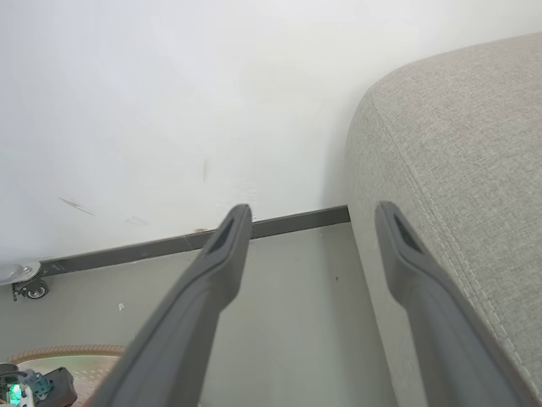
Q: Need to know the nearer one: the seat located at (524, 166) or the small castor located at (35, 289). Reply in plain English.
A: The seat, I think.
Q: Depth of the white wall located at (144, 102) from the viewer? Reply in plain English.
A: 43.0cm, roughly.
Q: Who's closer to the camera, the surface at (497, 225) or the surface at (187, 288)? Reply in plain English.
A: Pretty sure it's the surface at (187, 288).
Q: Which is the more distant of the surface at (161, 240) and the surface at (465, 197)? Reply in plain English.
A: The surface at (161, 240) lies farther out.
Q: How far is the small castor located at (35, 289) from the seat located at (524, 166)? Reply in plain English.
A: It's about 79.7cm.
